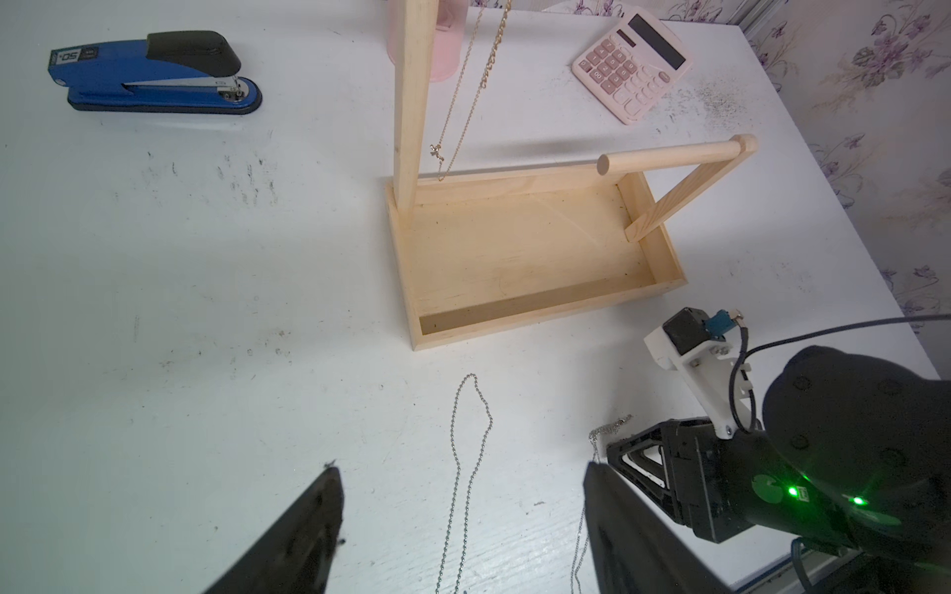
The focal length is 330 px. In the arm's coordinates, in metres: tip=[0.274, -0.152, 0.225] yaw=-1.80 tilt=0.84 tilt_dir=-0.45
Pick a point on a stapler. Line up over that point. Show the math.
Stapler: pixel (173, 71)
Where the gripper would land: (413, 442)
Error right in the image ≈ -0.232 m
Error up in the image ≈ 0.295 m
Image right, in the arm's axes = (cos(yaw), sin(yaw)) = (cos(-1.80), sin(-1.80)) = (-0.227, -0.974)
Image up, in the arm's axes = (-sin(yaw), cos(yaw)) = (0.974, -0.227)
Move = error right × image right + error up × image up = -0.232 × (-0.227, -0.974) + 0.295 × (0.974, -0.227) = (0.340, 0.159) m
New position = tip + move = (0.274, -0.152) + (0.340, 0.159) = (0.614, 0.007) m
Length of the move = √(0.340² + 0.159²) = 0.375 m
Lined up to begin with (within 0.02 m)? 0.375 ≥ 0.02, so no
